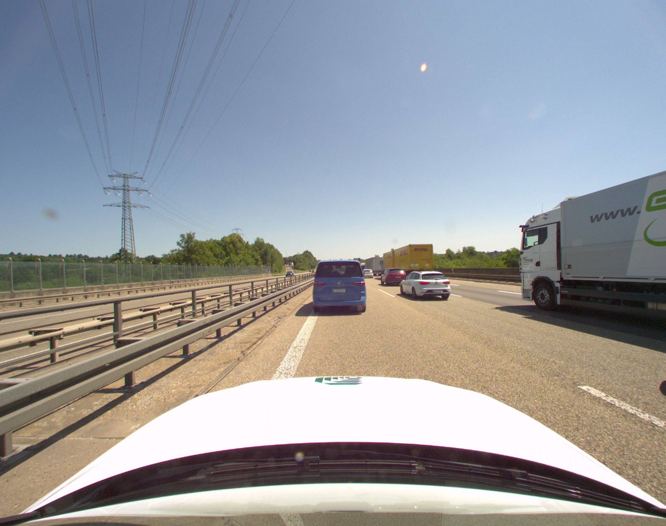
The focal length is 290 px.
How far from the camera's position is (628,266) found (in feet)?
23.6

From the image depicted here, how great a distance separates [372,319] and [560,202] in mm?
7189

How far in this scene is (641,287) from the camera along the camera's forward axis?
7.58m

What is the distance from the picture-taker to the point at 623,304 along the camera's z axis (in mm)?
8296

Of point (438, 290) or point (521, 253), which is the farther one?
point (438, 290)

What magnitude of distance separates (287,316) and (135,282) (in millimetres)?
34027

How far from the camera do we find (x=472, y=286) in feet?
79.3

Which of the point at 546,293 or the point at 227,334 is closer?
the point at 227,334

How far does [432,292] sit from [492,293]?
5837 millimetres

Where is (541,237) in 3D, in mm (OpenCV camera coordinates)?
(7575, -919, 10449)

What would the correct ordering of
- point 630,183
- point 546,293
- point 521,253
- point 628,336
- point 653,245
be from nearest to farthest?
1. point 628,336
2. point 653,245
3. point 630,183
4. point 546,293
5. point 521,253

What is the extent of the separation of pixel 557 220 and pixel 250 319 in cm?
1050

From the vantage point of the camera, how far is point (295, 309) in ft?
36.6

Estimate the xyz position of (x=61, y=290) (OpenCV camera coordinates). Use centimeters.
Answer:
(-2347, 232, 2503)

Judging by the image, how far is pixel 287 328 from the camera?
299 inches

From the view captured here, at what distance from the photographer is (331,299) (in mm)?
9675

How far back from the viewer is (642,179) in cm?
688

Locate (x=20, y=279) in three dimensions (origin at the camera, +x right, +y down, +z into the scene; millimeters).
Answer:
(-23714, 1228, 21983)

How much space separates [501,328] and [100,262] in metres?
35.9

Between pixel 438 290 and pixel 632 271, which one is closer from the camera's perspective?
pixel 632 271

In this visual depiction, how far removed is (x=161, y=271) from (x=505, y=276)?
41578mm

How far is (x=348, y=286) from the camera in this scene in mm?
9720

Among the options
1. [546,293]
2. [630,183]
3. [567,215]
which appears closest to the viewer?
[630,183]
